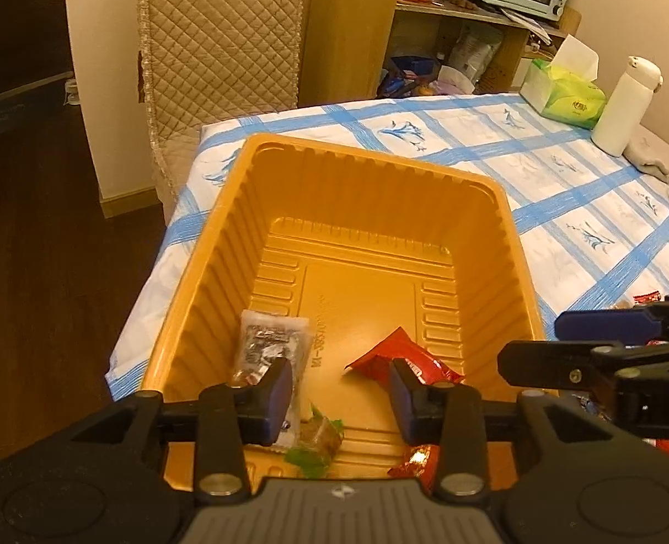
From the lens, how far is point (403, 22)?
1.299 m

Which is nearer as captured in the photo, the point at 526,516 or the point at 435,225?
the point at 526,516

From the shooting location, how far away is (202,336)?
0.709 feet

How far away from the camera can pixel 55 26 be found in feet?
5.497

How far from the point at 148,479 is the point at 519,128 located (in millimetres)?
648

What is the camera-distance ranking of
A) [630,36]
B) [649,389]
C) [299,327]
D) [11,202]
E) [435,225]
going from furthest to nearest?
[11,202] → [630,36] → [435,225] → [299,327] → [649,389]

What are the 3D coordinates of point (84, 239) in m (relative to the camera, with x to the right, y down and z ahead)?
(-0.880, -0.111, 1.256)

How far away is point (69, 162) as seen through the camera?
151.1 centimetres

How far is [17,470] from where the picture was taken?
0.170 feet

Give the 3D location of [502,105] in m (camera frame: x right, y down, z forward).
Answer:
(0.281, -0.279, 0.609)

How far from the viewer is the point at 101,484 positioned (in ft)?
0.178

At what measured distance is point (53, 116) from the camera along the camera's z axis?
1.738 metres

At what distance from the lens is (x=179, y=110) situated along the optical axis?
37.10 inches

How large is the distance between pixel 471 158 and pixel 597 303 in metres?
0.231

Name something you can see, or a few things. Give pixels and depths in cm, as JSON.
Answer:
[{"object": "orange tray", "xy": [485, 271], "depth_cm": 29.5}, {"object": "dropped green candy", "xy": [317, 439], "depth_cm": 21.0}]

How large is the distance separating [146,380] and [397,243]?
0.239m

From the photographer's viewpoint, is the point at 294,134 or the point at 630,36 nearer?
the point at 294,134

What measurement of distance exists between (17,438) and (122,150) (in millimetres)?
944
